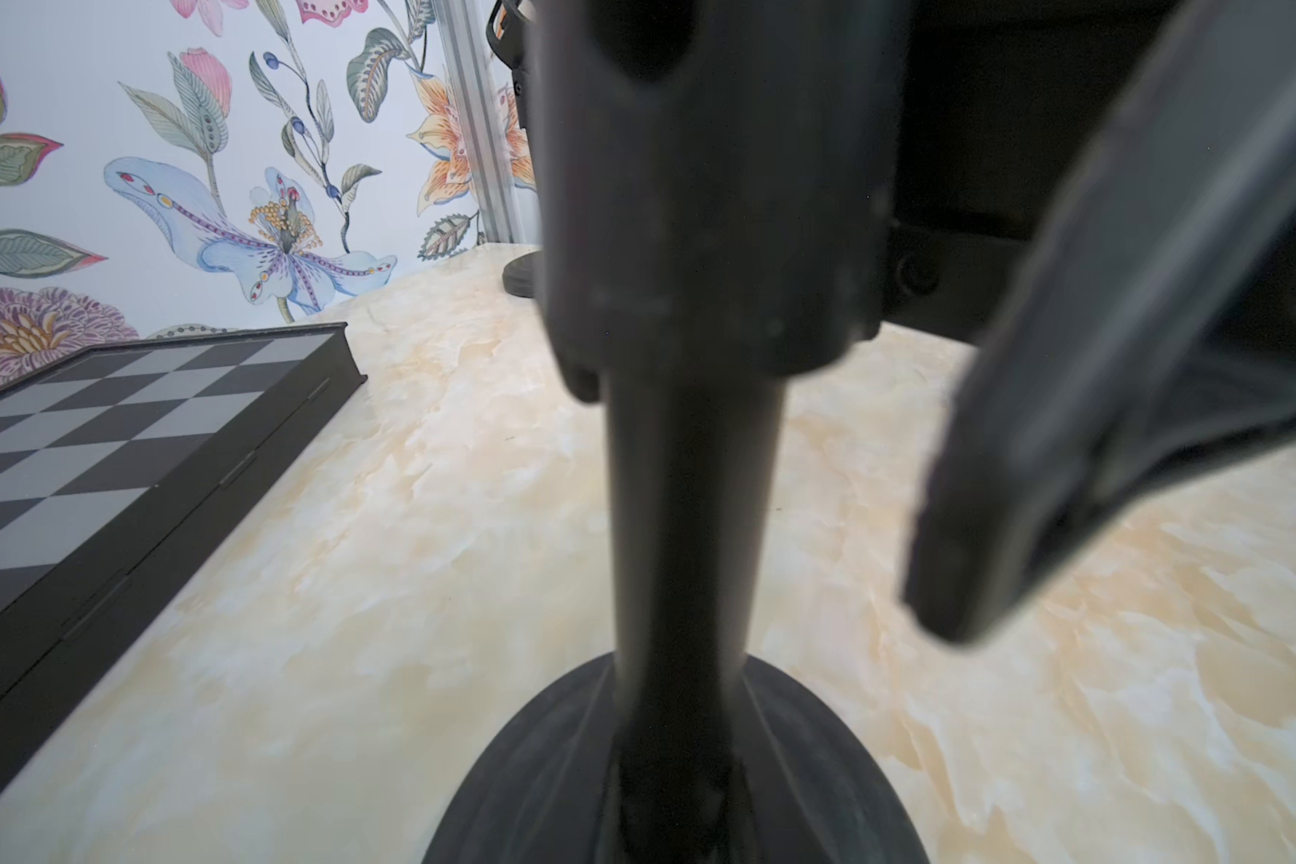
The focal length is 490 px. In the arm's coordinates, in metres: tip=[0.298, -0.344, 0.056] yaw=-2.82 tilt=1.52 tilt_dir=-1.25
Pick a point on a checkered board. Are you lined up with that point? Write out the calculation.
Checkered board: at (97, 440)
Spot straight below the gripper: (688, 833)
Gap right in the picture ≈ -0.251 m
Gap up in the picture ≈ 0.122 m
Picture right, in the arm's axes = (cos(yaw), sin(yaw)) = (cos(-2.82), sin(-2.82)) = (-0.949, -0.316)
Picture up, in the arm's axes = (-sin(yaw), cos(yaw)) = (0.316, -0.949)
Move = gap right × picture right + gap up × picture up = -0.251 × (-0.949, -0.316) + 0.122 × (0.316, -0.949) = (0.277, -0.036) m
New position = tip + move = (0.298, -0.344) + (0.277, -0.036) = (0.575, -0.380) m
Distance to move = √(0.277² + (-0.036)²) = 0.279 m
Lined up (within 0.02 m)? 0.279 ≥ 0.02, so no
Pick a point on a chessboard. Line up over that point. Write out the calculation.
Chessboard: at (140, 440)
Spot straight below the gripper: (688, 833)
Gap right in the picture ≈ -0.231 m
Gap up in the picture ≈ 0.121 m
Picture right, in the arm's axes = (cos(yaw), sin(yaw)) = (cos(-2.82), sin(-2.82)) = (-0.949, -0.316)
Picture up, in the arm's axes = (-sin(yaw), cos(yaw)) = (0.316, -0.949)
Move = gap right × picture right + gap up × picture up = -0.231 × (-0.949, -0.316) + 0.121 × (0.316, -0.949) = (0.257, -0.042) m
New position = tip + move = (0.298, -0.344) + (0.257, -0.042) = (0.555, -0.386) m
Distance to move = √(0.257² + (-0.042)²) = 0.260 m
Already lined up (within 0.02 m)? 0.260 ≥ 0.02, so no
